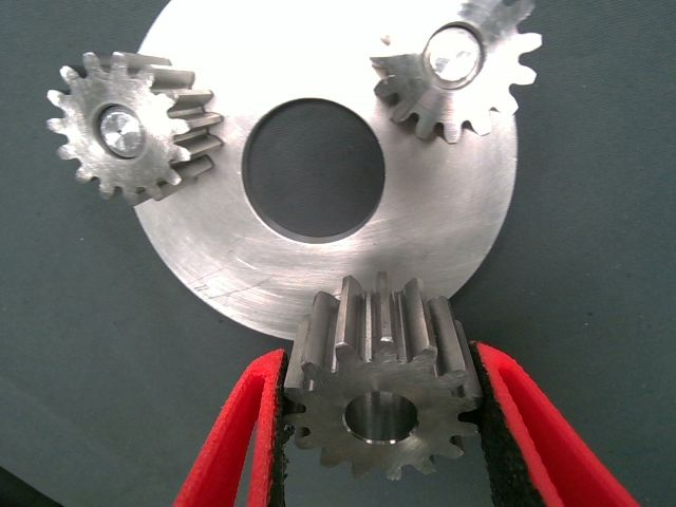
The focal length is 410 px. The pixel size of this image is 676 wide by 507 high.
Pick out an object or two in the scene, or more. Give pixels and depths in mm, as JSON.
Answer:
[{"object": "disc", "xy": [349, 264], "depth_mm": 149}]

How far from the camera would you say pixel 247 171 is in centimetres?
14.3

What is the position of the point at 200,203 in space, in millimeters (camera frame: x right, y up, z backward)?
(-50, 21, -145)

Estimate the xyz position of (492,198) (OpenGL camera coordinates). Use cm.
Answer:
(5.1, 2.1, -13.5)

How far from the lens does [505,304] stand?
0.523 feet

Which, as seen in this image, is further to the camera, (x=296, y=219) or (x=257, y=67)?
(x=296, y=219)

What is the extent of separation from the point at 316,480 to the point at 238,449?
151mm

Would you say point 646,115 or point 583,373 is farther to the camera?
point 583,373

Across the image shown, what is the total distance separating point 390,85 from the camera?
101 millimetres

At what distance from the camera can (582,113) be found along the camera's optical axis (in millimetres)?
132

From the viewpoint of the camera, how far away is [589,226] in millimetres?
145

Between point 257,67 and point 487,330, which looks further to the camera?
point 487,330

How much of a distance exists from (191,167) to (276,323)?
6.9cm

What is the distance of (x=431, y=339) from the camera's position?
0.079 m

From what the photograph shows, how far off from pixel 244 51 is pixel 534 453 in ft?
0.420

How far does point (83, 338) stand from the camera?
0.182 m

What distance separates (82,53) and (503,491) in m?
0.174

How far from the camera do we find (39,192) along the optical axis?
156mm
